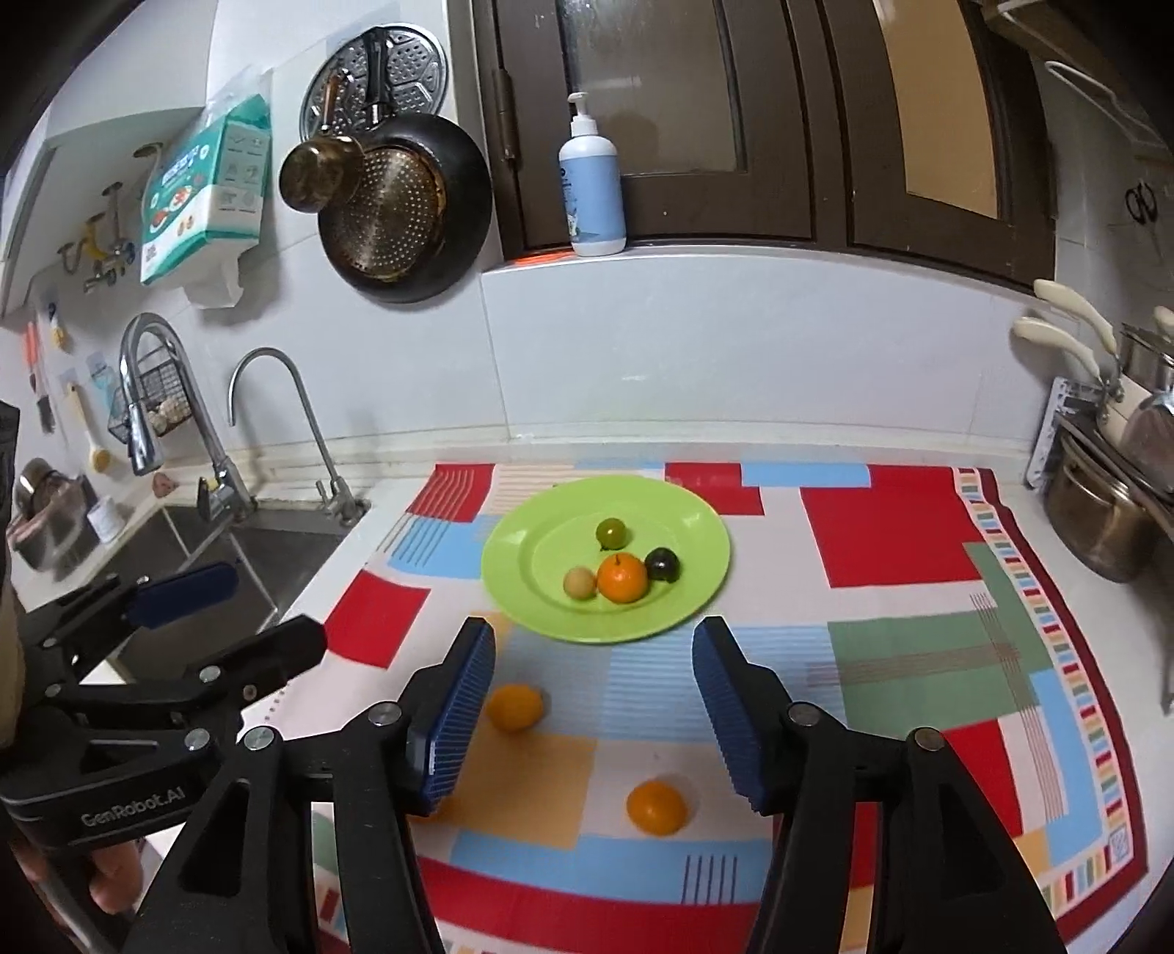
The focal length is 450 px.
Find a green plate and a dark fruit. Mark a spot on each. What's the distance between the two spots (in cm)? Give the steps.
Green plate: pixel (544, 538), depth ≈ 43.0 cm
Dark fruit: pixel (662, 564), depth ≈ 35.6 cm
Difference across the image ≈ 10.3 cm
Depth difference = 43.0 - 35.6 = 7.4 cm
Straight-line distance = √(difference across the image² + depth difference²) = √(10.3² + 7.4²) = 12.7 cm
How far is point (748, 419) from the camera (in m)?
0.476
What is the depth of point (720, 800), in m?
0.217
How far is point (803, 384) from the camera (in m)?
0.440
